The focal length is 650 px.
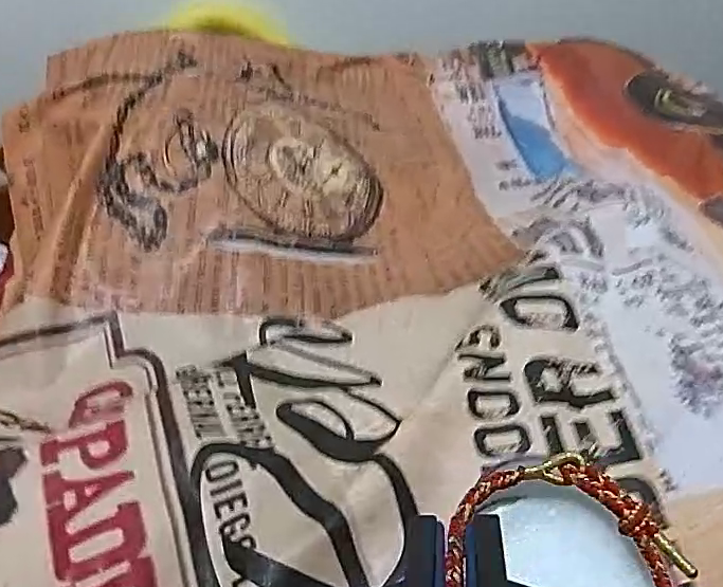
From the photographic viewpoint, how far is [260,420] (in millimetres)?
266

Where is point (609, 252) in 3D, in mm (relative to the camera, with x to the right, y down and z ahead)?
(146, -27, 366)

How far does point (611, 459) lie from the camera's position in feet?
0.801

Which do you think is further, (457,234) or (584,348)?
(457,234)

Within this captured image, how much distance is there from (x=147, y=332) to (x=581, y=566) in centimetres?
29.5

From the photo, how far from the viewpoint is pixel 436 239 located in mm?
496

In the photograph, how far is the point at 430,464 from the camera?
23.9cm

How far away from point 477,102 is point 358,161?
8.46 inches

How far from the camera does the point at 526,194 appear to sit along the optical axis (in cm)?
54.4

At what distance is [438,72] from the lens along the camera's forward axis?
0.718m

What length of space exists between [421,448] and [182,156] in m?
0.297

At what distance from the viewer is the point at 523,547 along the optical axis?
0.652 ft

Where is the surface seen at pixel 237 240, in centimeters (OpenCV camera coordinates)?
(-8.3, -3.6, 42.8)

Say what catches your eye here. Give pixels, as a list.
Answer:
- red-gold braided bracelet (654, 569)

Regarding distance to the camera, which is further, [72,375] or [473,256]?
[473,256]

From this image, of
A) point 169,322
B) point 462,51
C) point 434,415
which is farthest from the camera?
point 462,51

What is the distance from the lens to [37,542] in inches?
7.79

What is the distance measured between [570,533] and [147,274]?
30.8cm
